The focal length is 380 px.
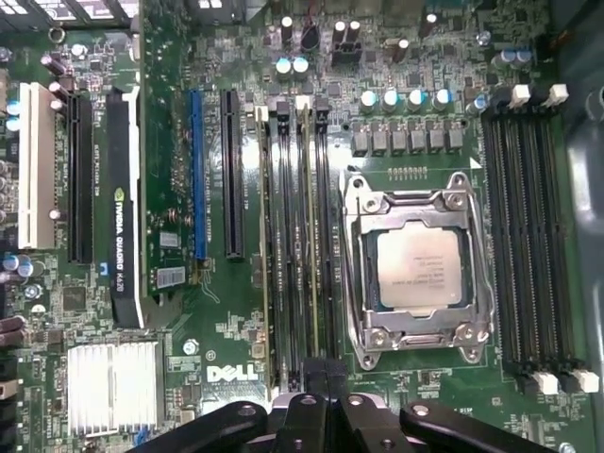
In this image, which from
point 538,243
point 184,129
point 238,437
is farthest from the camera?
point 538,243

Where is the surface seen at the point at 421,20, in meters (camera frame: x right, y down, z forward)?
(0.067, -0.118, 0.206)

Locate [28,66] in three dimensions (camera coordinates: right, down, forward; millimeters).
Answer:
(-152, -92, 206)

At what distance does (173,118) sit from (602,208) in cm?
21.8

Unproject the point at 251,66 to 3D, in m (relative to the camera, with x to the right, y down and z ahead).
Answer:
(-0.027, -0.093, 0.209)

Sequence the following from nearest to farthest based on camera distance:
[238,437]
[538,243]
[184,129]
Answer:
[238,437] → [184,129] → [538,243]

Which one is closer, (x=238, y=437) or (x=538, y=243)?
(x=238, y=437)

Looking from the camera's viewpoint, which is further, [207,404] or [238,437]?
[207,404]

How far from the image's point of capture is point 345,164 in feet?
0.671

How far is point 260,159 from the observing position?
0.643 ft

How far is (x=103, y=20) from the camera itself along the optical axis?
0.203 metres

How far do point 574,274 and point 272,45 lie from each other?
209 mm

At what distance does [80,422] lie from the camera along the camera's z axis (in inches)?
7.20

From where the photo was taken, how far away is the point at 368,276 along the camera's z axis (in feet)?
0.645

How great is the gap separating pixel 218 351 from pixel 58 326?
86 millimetres

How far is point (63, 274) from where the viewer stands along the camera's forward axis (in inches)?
7.80

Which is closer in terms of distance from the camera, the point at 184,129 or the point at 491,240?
the point at 184,129

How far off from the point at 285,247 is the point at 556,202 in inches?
5.89

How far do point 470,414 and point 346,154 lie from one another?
15.4cm

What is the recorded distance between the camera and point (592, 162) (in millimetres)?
197

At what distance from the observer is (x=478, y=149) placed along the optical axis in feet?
0.679

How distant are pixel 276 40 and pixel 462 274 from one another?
165mm

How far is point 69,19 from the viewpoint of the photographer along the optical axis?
201 mm
